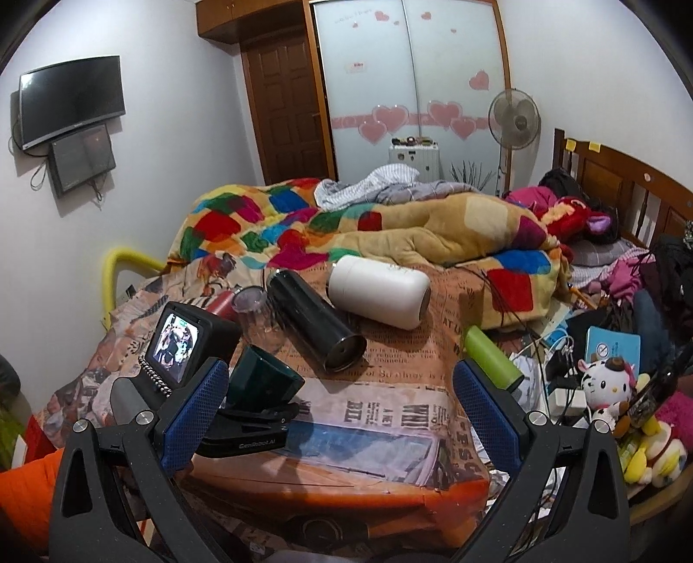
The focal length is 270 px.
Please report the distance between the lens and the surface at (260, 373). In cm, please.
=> around 24.3 cm
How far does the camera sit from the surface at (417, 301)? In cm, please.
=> around 32.5 cm
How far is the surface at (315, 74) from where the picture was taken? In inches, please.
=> around 62.7 in
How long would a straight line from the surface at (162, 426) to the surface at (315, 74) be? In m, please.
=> around 2.283 m
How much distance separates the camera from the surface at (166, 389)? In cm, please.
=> around 15.4 cm
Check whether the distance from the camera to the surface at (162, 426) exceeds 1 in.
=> yes
